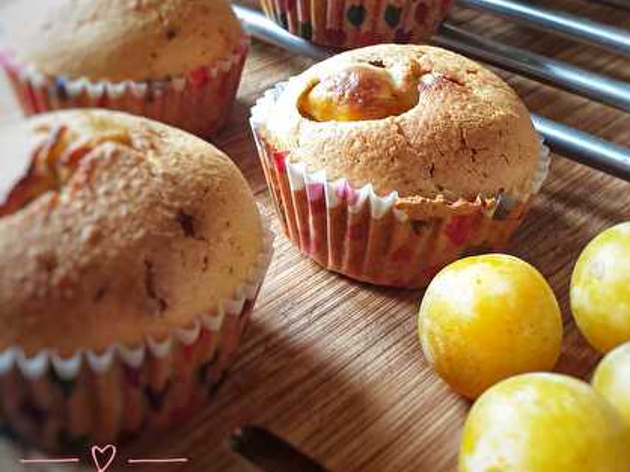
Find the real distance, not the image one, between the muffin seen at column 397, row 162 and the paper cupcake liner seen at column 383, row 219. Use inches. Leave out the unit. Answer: 0.5
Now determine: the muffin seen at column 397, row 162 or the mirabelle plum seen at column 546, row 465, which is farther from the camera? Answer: muffin
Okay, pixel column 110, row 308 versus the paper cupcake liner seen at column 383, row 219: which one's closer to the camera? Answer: pixel column 110, row 308
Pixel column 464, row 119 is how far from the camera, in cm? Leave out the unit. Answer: 30.3
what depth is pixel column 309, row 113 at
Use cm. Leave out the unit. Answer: 31.1
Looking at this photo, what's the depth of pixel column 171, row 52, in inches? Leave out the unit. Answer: 13.6
